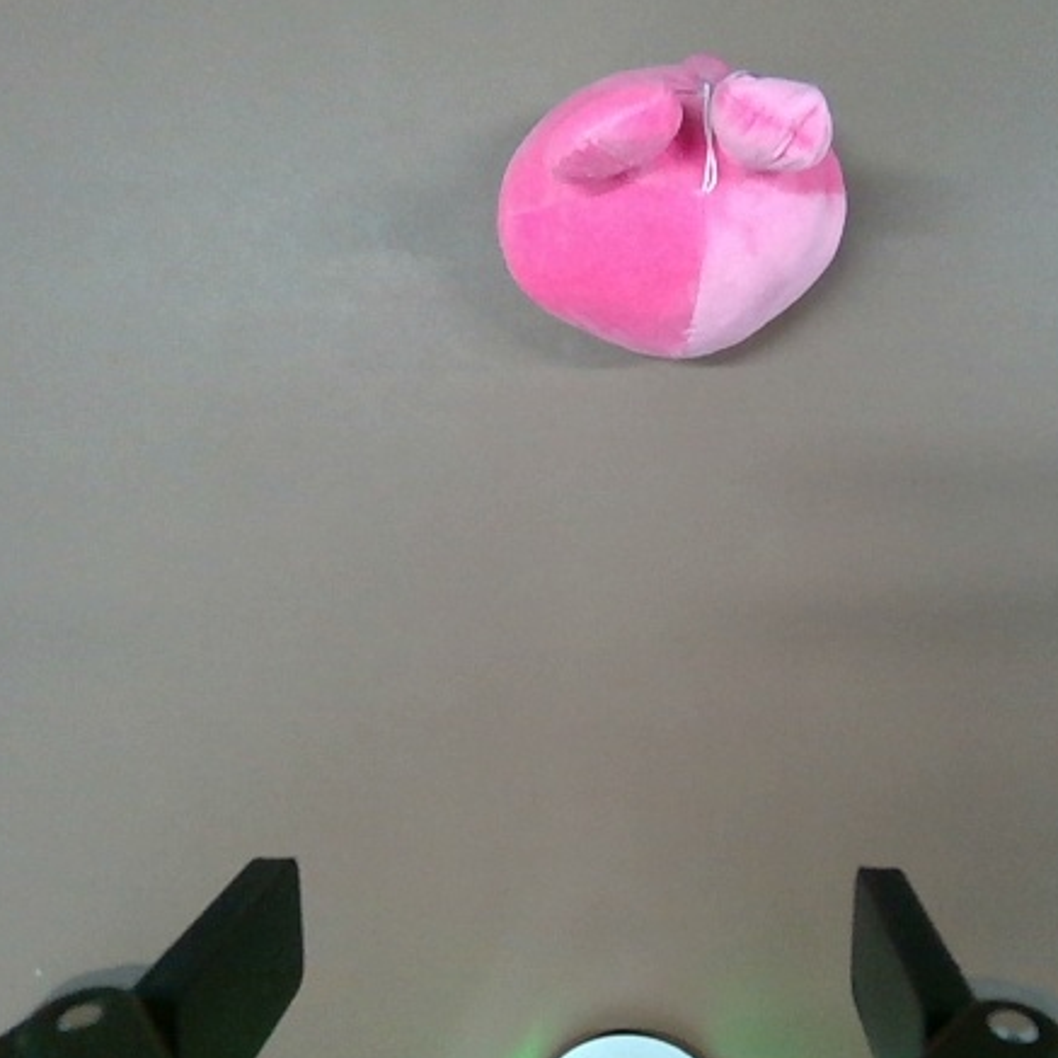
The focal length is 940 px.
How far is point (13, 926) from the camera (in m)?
0.706
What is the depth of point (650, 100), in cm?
39.5
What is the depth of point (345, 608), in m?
0.634
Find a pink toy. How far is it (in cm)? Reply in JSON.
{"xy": [674, 197], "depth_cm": 43.4}
